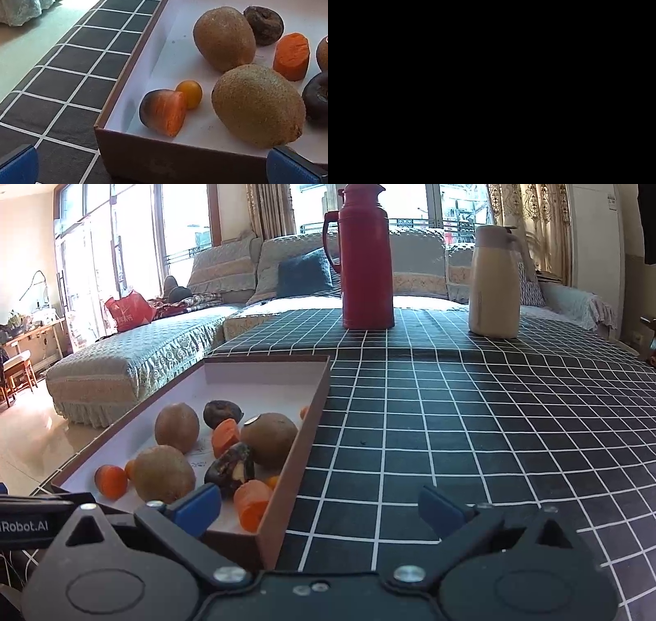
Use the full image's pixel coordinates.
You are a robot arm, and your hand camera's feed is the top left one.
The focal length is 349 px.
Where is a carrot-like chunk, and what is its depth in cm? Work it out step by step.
Position in the image: (165, 112)
Edge pixels: (140, 105), (185, 117)
Size in pixels = √((185 - 140)² + (117 - 105)²) = 47 px
Real size ≈ 3.2 cm
Depth = focal length · real size / size in pixels = 349 · 3.2 / 47 = 23.8 cm
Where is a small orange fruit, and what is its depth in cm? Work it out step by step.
Position in the image: (190, 93)
Edge pixels: (183, 81), (198, 105)
Size in pixels = √((198 - 183)² + (105 - 81)²) = 28 px
Real size ≈ 2.2 cm
Depth = focal length · real size / size in pixels = 349 · 2.2 / 28 = 27.4 cm
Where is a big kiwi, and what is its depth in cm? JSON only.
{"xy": [258, 105], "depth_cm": 21.1}
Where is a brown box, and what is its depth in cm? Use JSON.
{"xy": [187, 164], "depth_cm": 18.6}
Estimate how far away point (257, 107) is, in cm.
21.1
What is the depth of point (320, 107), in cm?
23.0
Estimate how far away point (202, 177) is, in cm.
19.1
